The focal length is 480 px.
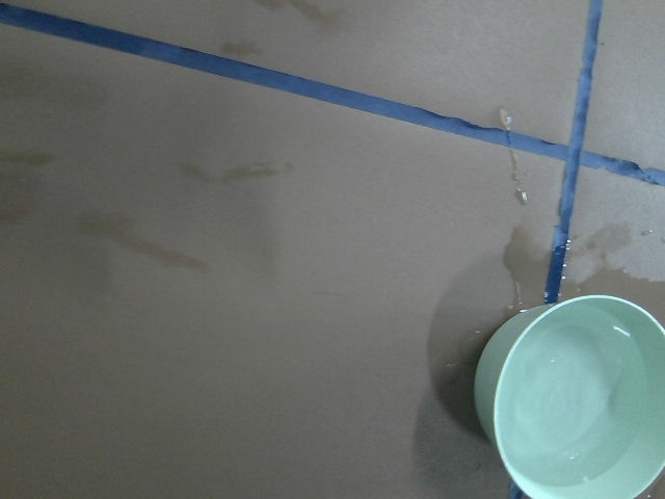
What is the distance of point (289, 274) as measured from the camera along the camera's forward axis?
27.1cm

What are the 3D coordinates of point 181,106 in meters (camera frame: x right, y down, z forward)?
(-0.081, -0.078, 0.259)

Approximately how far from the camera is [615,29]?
315 millimetres

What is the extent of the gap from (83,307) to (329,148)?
0.513ft

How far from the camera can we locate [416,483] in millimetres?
286

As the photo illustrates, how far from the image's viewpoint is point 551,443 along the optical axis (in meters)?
0.294

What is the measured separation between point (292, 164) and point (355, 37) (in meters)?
0.083

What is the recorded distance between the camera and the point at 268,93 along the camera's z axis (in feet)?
0.881

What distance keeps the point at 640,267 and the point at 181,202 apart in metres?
0.293

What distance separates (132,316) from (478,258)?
20.0cm

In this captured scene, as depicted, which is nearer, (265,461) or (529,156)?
(265,461)

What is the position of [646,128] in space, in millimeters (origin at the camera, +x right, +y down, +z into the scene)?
(209, -82, 320)

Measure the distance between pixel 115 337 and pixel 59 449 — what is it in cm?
6.3

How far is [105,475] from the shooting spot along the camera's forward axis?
0.251 m

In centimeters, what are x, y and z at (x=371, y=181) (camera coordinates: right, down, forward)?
(2.2, -4.1, 28.1)

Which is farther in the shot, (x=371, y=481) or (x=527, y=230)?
(x=527, y=230)

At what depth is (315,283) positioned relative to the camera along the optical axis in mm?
274

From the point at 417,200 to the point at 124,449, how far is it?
0.211 meters

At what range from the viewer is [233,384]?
0.265 m

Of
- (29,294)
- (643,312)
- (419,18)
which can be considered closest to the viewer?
(29,294)

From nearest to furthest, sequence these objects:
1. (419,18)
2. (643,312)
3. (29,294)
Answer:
(29,294)
(643,312)
(419,18)

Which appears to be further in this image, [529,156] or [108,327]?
[529,156]

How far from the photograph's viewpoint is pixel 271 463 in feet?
0.882
